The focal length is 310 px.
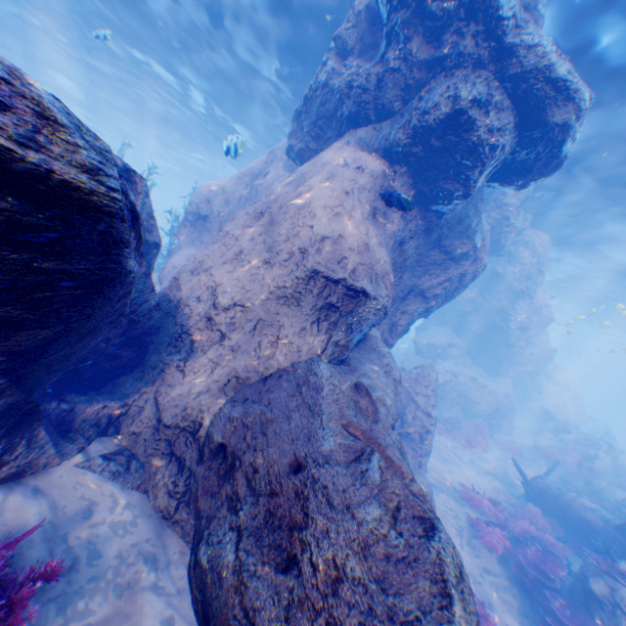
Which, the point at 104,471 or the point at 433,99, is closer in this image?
the point at 104,471

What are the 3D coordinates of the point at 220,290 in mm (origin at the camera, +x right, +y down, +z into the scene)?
(-1662, -396, 5629)

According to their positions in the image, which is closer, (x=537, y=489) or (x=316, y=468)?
(x=316, y=468)

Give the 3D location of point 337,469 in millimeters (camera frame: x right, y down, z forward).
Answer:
(278, 1739, 3488)

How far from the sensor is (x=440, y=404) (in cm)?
1878

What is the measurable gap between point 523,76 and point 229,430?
7.98m

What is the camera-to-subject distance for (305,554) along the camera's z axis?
287cm

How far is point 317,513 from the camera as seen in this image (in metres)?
3.12

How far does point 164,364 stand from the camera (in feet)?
17.6

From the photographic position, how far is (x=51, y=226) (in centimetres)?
233

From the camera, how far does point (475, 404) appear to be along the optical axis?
63.5 ft

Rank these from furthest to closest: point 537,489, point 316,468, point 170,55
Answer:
point 170,55 > point 537,489 > point 316,468

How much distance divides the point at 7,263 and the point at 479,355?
2467 centimetres

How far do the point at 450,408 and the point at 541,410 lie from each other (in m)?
14.0

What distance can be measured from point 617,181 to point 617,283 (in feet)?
46.9

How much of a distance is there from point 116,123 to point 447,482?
36773 mm

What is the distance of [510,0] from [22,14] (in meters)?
23.2

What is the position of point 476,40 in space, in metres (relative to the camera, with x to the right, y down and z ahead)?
(3.04, -5.05, 5.80)

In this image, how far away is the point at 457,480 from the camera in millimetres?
13328

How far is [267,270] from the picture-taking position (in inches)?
229

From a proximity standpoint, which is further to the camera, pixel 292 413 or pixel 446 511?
pixel 446 511

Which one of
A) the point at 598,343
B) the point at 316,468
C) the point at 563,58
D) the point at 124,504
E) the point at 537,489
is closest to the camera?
the point at 316,468

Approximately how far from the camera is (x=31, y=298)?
8.70 ft
